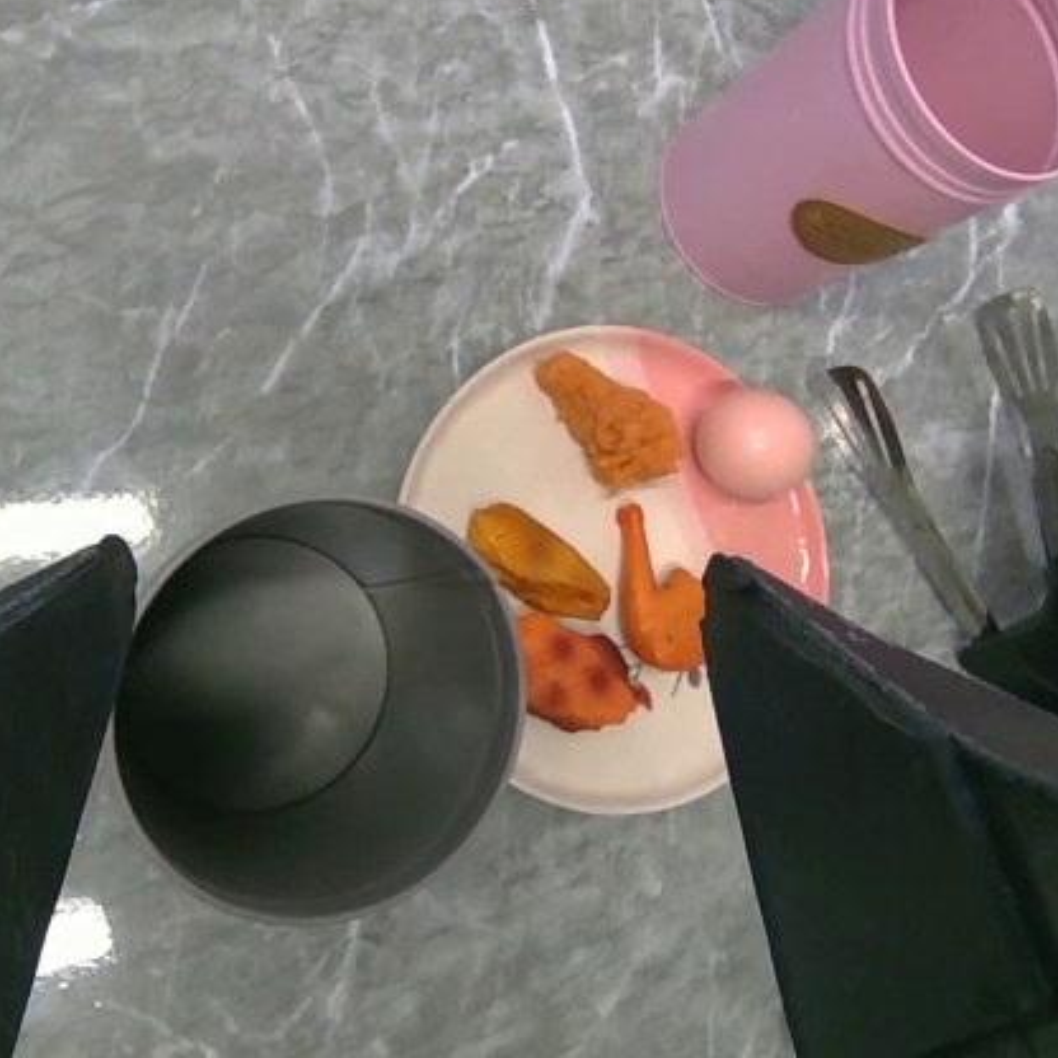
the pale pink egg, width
5.1 cm.
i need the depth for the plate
42.7 cm.
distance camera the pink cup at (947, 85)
42.6 cm.
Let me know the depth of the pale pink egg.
42.3 cm.
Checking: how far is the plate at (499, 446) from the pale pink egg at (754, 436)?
10.8 cm.
